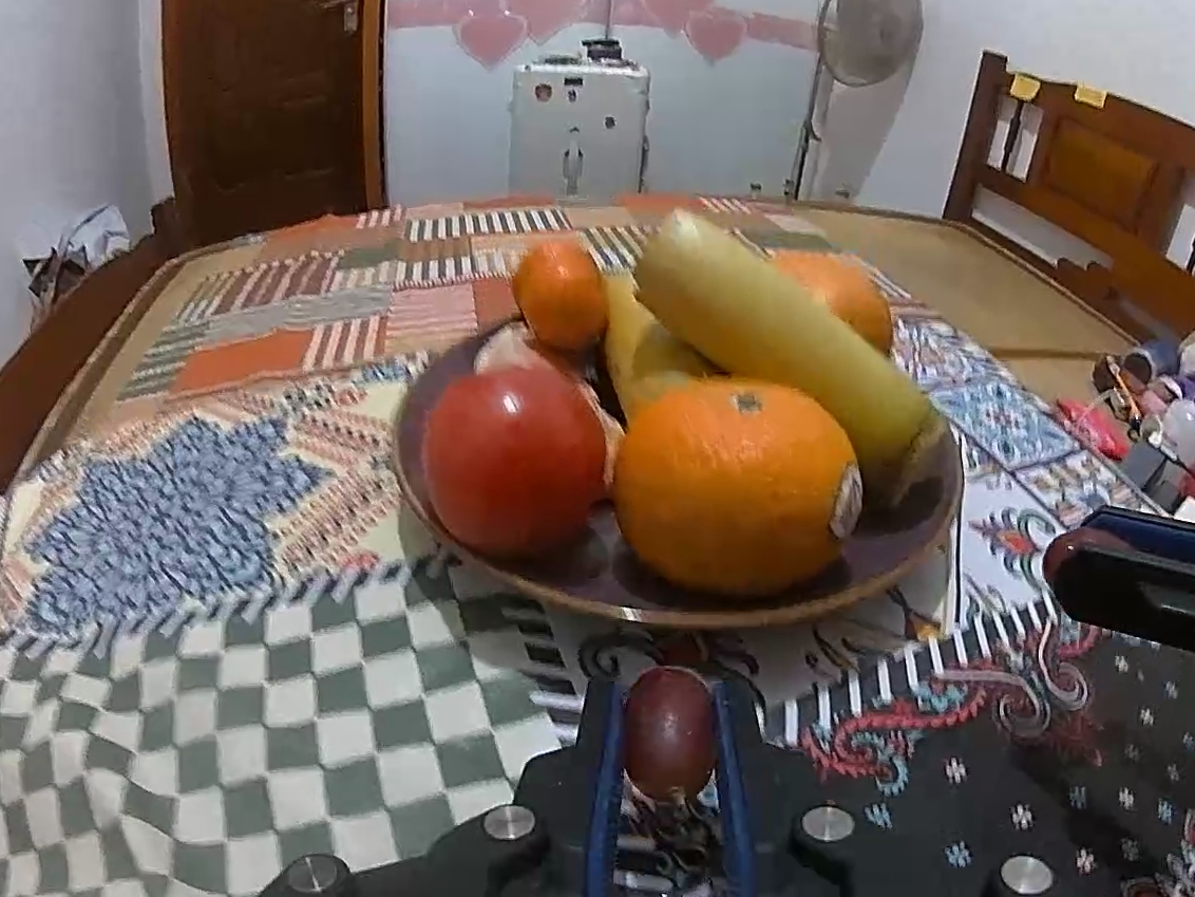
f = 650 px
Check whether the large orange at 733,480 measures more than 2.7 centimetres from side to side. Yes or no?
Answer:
yes
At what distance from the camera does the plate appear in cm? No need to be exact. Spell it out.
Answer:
seventeen centimetres
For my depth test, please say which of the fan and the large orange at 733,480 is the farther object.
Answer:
the fan
